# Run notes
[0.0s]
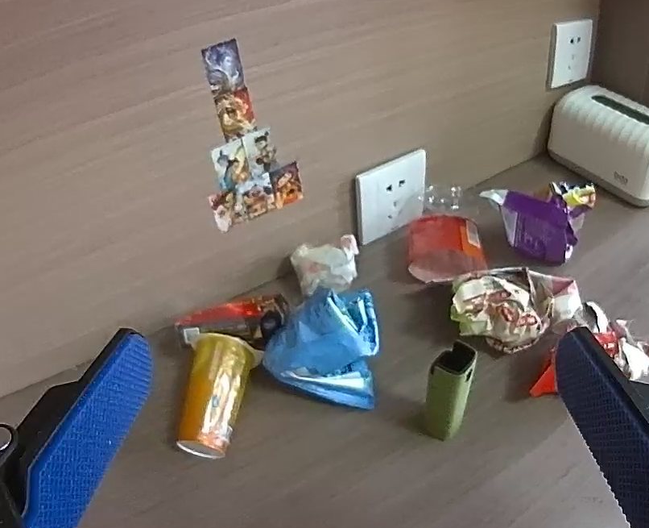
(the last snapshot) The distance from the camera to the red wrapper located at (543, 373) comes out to 346 millimeters.
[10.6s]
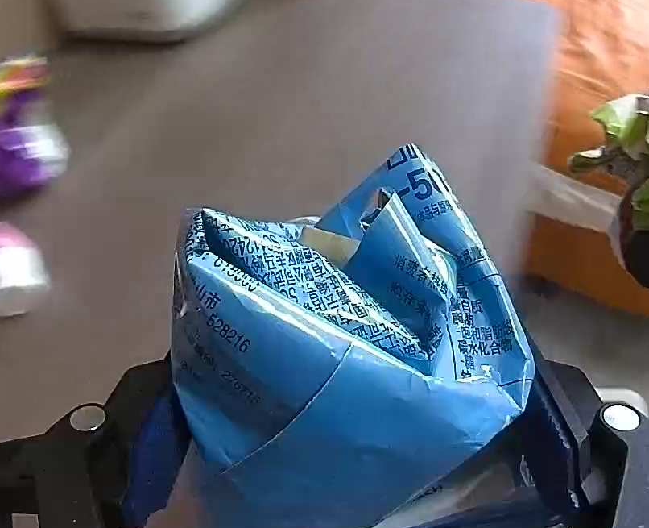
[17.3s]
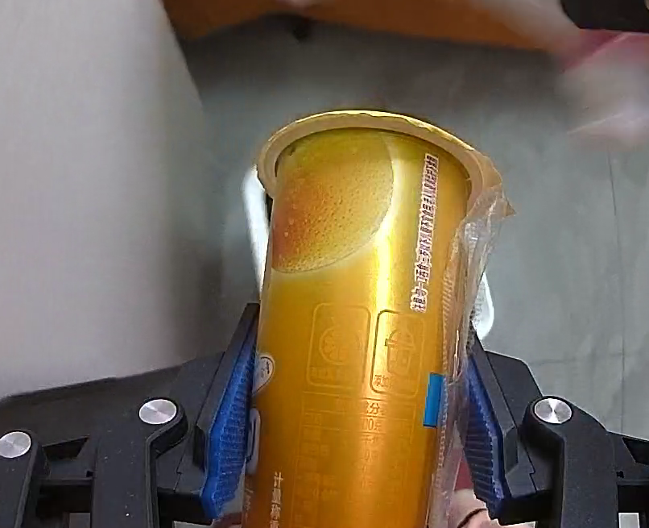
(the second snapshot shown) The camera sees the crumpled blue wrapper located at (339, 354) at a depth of 64 millimeters.
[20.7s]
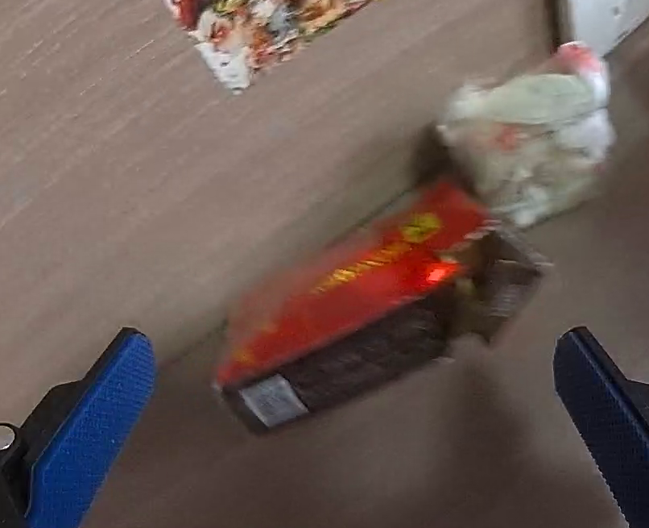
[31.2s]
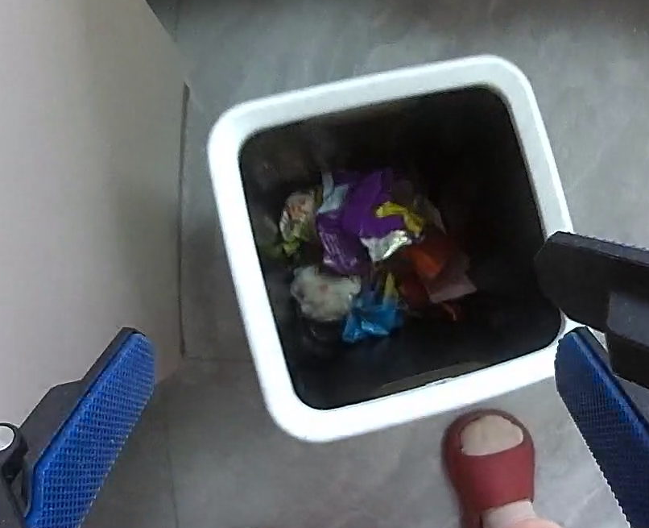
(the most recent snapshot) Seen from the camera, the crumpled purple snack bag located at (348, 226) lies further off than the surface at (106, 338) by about 96 millimeters.
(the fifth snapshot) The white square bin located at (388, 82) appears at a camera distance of 287 millimeters.
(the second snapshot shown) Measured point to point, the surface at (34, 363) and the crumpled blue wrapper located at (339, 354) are 216 millimeters apart.
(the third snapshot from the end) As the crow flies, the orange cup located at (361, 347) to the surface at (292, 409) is 17 millimeters.
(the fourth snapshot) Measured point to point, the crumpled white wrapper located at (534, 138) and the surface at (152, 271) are 138 millimeters apart.
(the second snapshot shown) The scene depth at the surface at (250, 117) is 292 millimeters.
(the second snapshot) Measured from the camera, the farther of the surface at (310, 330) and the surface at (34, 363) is the surface at (34, 363).
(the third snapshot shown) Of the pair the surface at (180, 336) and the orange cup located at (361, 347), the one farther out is the surface at (180, 336).
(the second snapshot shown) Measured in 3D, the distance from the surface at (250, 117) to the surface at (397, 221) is 233 millimeters.
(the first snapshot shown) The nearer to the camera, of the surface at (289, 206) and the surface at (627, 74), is the surface at (289, 206).
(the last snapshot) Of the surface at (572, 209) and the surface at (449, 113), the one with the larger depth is the surface at (572, 209).
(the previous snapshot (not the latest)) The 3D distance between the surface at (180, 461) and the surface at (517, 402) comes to 121 millimeters.
